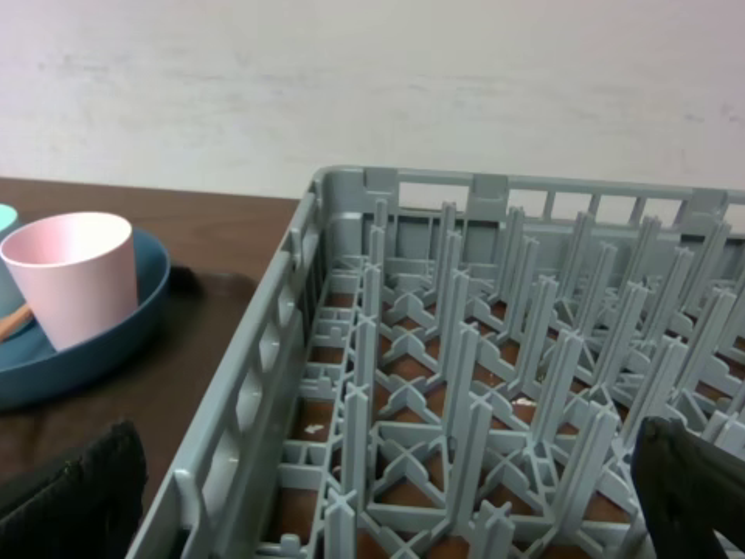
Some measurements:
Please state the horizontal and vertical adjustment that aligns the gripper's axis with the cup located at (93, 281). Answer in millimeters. You'd move 178mm to the left and 61mm down.
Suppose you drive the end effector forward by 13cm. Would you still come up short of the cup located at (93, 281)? Yes.
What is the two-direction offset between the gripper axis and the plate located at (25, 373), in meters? Move 0.200m to the left and 0.096m down.
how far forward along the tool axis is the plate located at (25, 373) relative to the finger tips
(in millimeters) About 161mm along the axis.
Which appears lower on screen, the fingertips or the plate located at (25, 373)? The fingertips are lower in the picture.
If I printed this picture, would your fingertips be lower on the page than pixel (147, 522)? No.
